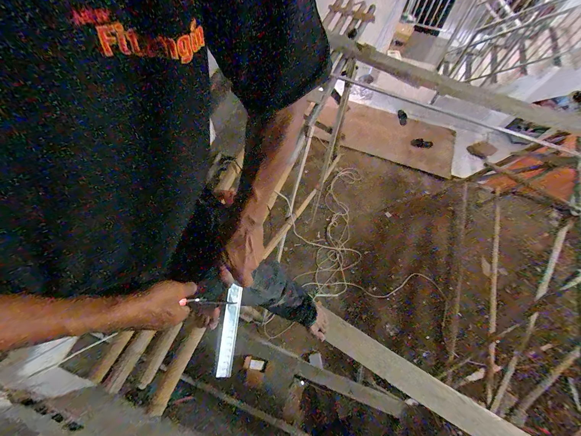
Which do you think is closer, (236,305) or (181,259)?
(181,259)

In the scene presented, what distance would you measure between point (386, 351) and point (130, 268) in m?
1.053

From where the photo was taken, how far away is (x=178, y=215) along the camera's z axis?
352 mm

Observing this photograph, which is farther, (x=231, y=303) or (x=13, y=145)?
(x=231, y=303)

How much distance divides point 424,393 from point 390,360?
5.94 inches

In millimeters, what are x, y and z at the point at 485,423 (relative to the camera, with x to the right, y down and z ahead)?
(747, 785, 940)

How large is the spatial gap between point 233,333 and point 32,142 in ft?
1.168

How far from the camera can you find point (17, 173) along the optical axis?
25.3 cm

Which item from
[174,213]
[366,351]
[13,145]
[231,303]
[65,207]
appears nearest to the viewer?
[13,145]

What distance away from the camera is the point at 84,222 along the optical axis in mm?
293

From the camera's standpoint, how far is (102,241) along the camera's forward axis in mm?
306

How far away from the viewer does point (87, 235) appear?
0.296 metres

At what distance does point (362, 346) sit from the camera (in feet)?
3.303

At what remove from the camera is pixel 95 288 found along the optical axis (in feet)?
0.979

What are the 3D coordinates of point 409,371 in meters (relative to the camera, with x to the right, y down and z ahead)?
(0.482, 0.619, 0.993)

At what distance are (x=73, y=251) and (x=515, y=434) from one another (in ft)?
4.836

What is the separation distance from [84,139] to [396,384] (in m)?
1.189

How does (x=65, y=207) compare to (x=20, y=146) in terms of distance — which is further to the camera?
(x=65, y=207)

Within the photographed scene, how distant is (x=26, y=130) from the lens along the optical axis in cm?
25.1

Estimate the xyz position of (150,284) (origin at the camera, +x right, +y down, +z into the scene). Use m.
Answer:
(-0.194, 0.091, 0.339)

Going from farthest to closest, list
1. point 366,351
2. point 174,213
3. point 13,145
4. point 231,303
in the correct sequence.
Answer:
point 366,351 → point 231,303 → point 174,213 → point 13,145

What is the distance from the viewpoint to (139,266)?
1.087ft

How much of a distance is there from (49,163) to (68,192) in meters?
0.034
